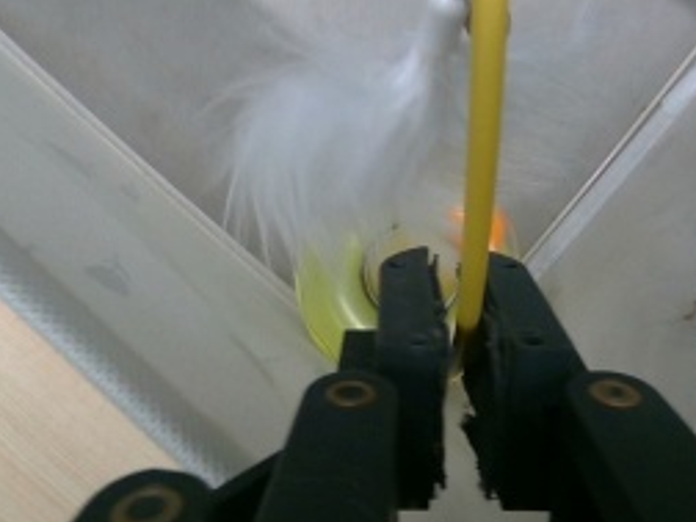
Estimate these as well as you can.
depth from camera for the spot at pixel (694,111)

248 millimetres

Checking: how far is the spot at pixel (17,481) from the white feather tuft at pixel (343,139)?

224 millimetres

